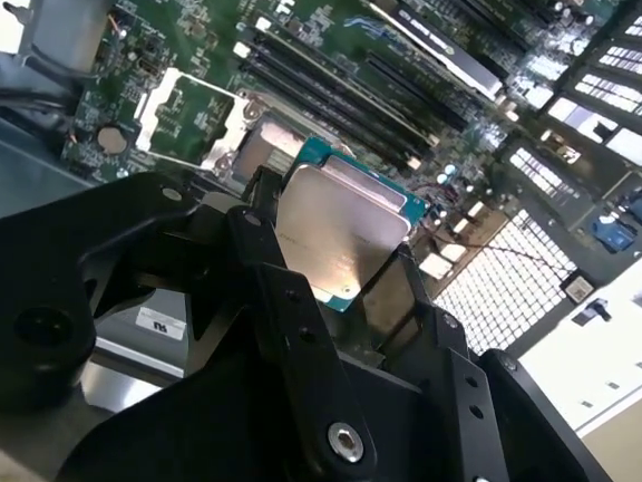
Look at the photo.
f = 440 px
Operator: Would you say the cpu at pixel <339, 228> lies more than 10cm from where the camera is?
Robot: Yes.
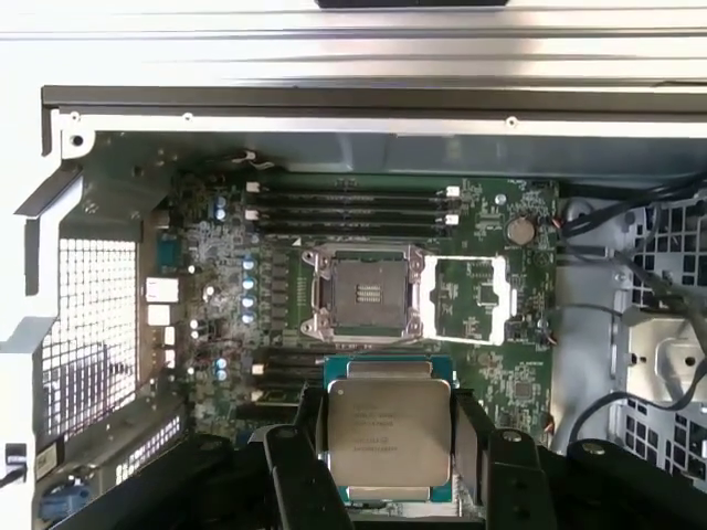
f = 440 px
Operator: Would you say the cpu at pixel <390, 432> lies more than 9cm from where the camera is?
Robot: Yes.
